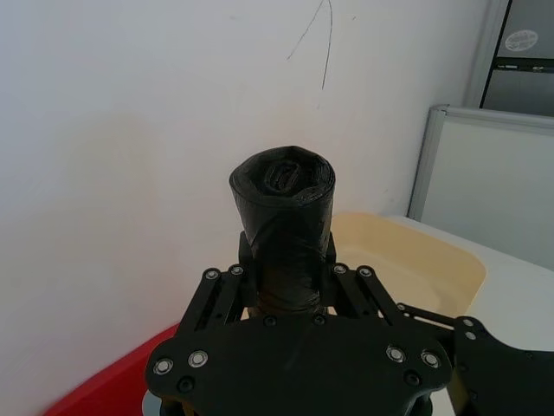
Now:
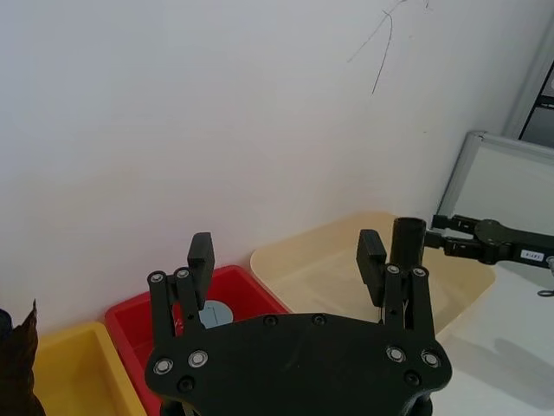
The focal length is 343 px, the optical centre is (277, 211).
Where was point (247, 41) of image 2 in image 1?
[153, 58]
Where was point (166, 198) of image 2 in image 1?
[91, 266]
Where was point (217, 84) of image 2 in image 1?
[126, 118]
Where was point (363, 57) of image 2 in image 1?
[304, 51]
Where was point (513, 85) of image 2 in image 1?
[468, 50]
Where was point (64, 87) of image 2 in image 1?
out of view
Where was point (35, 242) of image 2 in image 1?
out of view
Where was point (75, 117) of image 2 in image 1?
out of view
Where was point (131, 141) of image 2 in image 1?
[21, 214]
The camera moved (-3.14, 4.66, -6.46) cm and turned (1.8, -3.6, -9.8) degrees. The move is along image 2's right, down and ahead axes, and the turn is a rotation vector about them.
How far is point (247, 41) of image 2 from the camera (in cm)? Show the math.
In image 1: (153, 58)
Lens distortion: small
Corrected for the turn = (153, 58) rotated by (-1.8, 3.6, 9.8) degrees = (204, 57)
Shift in x = 204 − 247 = -43 px
Pixels from centre = 204 − 277 = -73 px
Depth = (focal length × move right − pixels from centre × move ahead) / shift = (343 × (-3.14) − (-73) × (-6.46)) / (-43) = (-1077.02 − 471.58) / (-43) = -1548.6 / (-43) = 36.0 cm
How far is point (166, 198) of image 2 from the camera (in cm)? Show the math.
In image 1: (91, 266)
Lens distortion: small
Corrected for the turn = (91, 266) rotated by (-1.8, 3.6, 9.8) degrees = (110, 245)
Shift in x = 110 − 166 = -56 px
Pixels from centre = 110 − 277 = -167 px
Depth = (focal length × move right − pixels from centre × move ahead) / shift = (343 × (-3.14) − (-167) × (-6.46)) / (-56) = (-1077.02 − 1078.82) / (-56) = -2155.84 / (-56) = 38.5 cm
